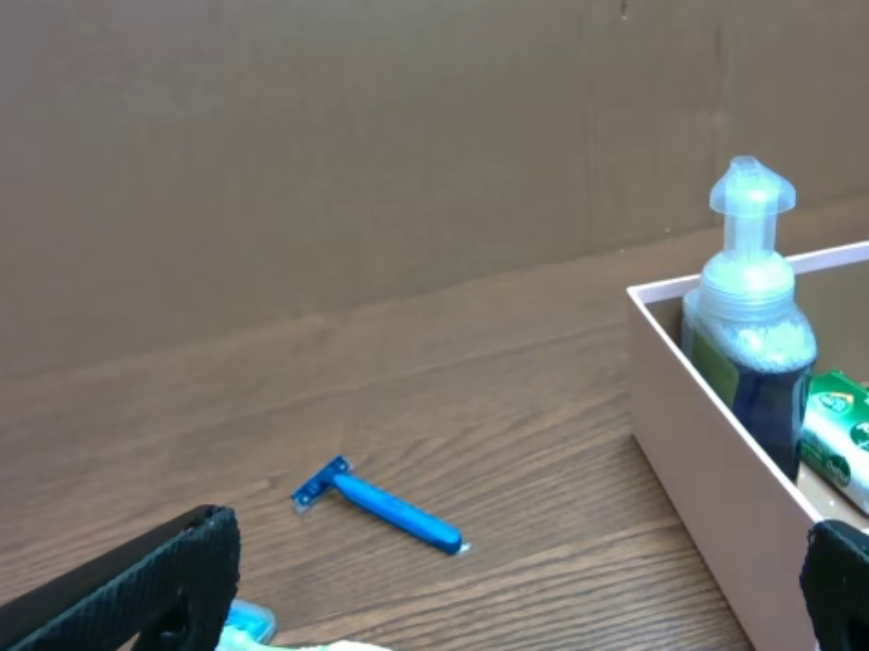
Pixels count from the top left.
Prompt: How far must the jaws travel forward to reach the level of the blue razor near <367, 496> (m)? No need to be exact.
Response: 0.19

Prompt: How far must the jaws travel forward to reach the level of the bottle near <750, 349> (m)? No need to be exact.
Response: 0.17

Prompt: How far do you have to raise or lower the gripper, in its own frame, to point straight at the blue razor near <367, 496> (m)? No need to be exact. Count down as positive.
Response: 0.16

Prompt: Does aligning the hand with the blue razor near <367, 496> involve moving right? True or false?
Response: False.

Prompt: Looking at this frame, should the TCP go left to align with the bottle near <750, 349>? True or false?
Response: False.

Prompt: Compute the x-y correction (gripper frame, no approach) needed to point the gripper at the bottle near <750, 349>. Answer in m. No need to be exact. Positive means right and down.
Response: (0.11, 0.05)

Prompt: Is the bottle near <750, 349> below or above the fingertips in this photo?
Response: Above.

